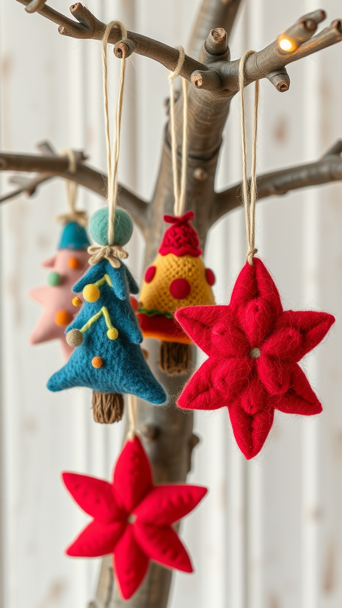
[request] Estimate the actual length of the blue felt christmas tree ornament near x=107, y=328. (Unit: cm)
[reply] 10.6 cm
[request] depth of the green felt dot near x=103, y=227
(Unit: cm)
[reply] 44.2 cm
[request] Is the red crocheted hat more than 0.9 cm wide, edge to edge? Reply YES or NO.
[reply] YES
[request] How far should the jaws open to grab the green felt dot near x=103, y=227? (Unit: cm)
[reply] 2.3 cm
